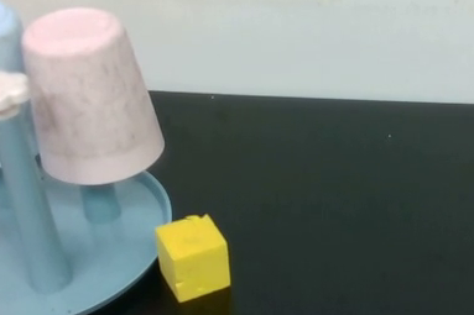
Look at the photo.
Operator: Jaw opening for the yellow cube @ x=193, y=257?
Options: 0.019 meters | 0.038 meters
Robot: 0.038 meters
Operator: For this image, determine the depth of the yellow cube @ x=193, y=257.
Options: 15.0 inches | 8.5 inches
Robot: 15.0 inches
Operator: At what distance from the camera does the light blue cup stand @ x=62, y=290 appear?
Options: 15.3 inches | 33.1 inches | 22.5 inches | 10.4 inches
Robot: 15.3 inches
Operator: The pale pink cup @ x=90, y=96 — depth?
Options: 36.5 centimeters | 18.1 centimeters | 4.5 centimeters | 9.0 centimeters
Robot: 36.5 centimeters
